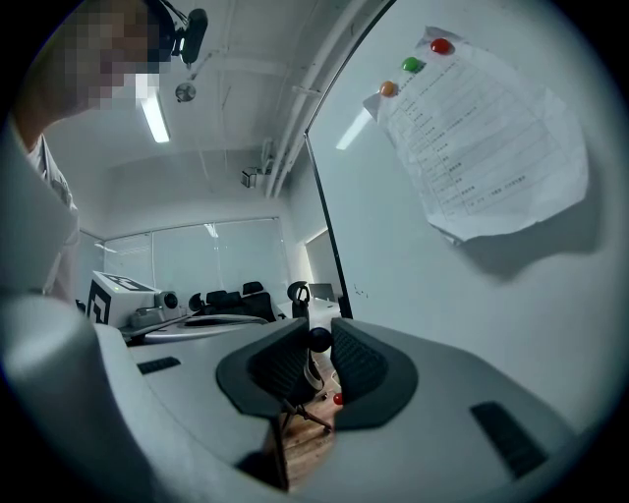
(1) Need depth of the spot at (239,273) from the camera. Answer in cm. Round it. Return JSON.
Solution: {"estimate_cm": 231}
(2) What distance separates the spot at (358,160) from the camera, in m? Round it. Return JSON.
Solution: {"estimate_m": 0.28}
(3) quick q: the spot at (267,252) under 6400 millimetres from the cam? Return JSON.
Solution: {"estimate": true}
